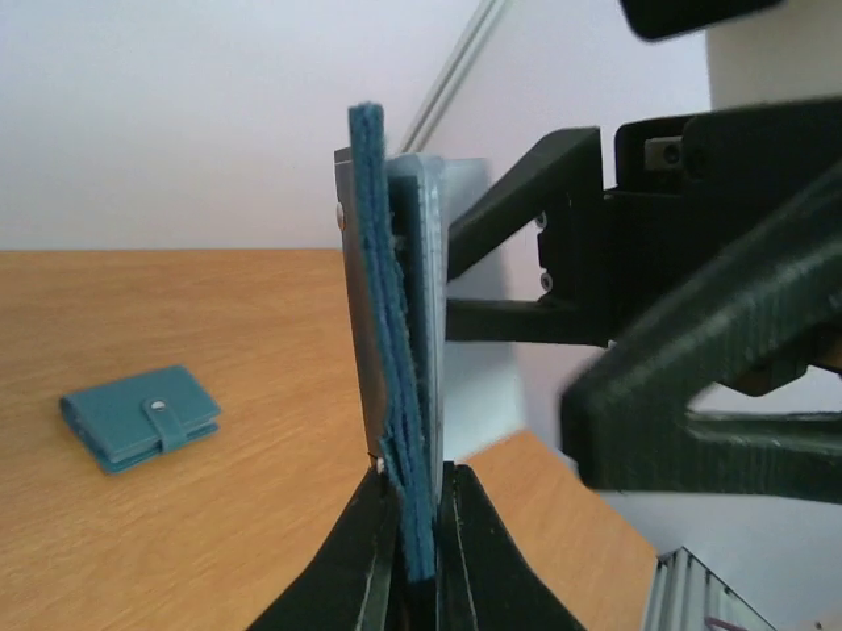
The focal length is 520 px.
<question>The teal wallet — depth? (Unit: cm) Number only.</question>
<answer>40.7</answer>
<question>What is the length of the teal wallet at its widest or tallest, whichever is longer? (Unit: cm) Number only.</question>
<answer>10.2</answer>
